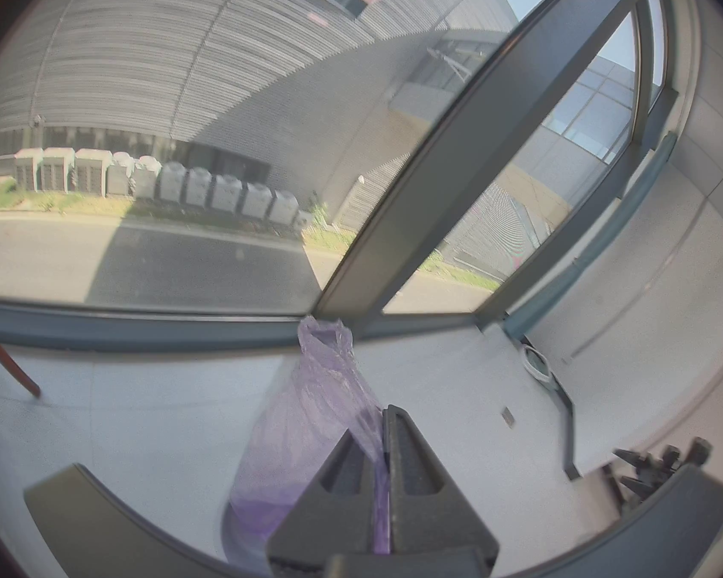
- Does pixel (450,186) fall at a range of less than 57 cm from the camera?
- yes
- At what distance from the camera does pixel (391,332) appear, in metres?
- approx. 0.94 m
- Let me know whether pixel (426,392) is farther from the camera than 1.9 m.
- no
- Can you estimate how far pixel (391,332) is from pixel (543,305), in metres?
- approx. 1.80 m
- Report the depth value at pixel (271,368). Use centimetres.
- approx. 58 cm
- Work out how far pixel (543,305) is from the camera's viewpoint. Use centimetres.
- approx. 174 cm
